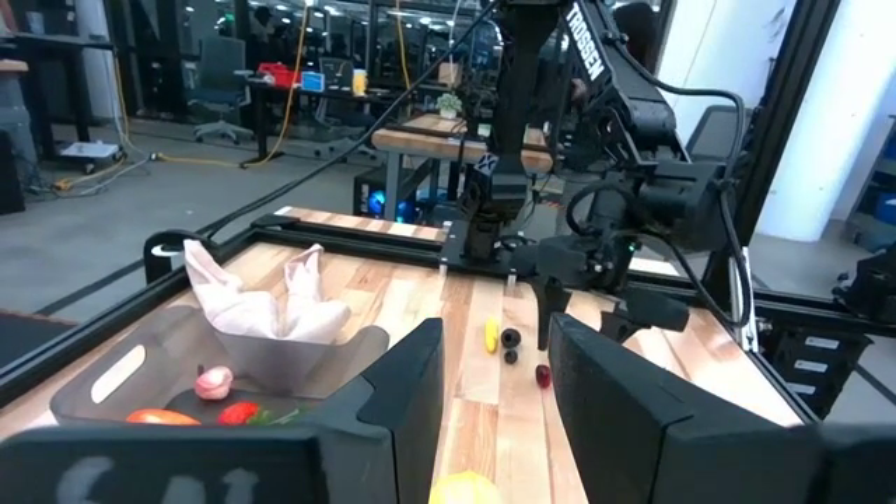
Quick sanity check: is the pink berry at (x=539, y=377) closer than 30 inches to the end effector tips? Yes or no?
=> Yes
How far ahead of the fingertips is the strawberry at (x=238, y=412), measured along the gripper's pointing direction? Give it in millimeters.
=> 187
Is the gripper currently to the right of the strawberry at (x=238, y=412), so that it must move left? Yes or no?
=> Yes
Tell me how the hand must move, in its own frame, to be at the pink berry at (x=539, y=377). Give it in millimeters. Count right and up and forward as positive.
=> 80, -225, 307
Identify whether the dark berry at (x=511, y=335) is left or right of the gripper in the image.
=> right
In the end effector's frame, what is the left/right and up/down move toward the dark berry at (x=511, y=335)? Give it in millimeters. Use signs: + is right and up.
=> 57, -212
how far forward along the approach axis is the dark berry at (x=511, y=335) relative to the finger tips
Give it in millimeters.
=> 371
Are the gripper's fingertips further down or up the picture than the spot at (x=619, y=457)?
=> Up
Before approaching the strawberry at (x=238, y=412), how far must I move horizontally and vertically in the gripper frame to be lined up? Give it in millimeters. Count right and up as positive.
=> -175, -175
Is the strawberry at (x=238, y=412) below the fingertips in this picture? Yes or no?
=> Yes
